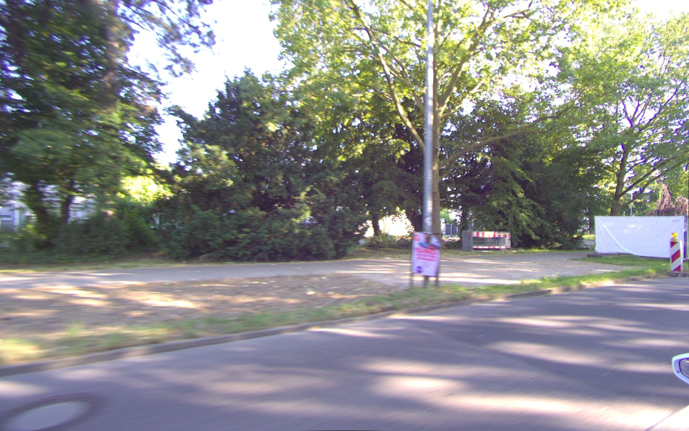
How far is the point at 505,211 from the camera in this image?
25.2 m

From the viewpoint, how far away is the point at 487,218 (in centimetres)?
2157

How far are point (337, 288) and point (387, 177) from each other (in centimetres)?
1192

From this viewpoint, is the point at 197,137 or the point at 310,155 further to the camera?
the point at 310,155

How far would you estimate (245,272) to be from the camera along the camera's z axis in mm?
11519

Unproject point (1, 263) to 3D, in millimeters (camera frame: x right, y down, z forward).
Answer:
(-12288, 1531, 12577)

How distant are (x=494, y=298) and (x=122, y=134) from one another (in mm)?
13651

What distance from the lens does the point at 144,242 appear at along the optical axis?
51.5 ft

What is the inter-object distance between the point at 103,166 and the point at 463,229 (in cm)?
1875

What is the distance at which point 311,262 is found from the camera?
45.3 ft

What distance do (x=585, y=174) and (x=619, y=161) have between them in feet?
10.8

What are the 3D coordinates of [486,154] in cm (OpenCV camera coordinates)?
(929, -407, 2349)

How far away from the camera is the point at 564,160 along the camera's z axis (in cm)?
2894

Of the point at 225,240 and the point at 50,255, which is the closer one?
the point at 225,240

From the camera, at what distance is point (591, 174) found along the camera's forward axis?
28975 mm

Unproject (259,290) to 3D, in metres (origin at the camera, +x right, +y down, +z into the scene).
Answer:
(-2.20, 1.74, 8.91)

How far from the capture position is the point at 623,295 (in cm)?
873

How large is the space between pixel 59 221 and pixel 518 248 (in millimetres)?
25463

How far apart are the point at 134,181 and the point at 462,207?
19963 mm

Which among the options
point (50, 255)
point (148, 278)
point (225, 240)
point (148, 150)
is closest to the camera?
point (148, 278)

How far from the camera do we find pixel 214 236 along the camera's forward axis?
12.7m

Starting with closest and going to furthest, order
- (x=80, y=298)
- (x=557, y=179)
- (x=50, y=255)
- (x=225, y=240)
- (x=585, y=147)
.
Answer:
(x=80, y=298) → (x=225, y=240) → (x=50, y=255) → (x=557, y=179) → (x=585, y=147)
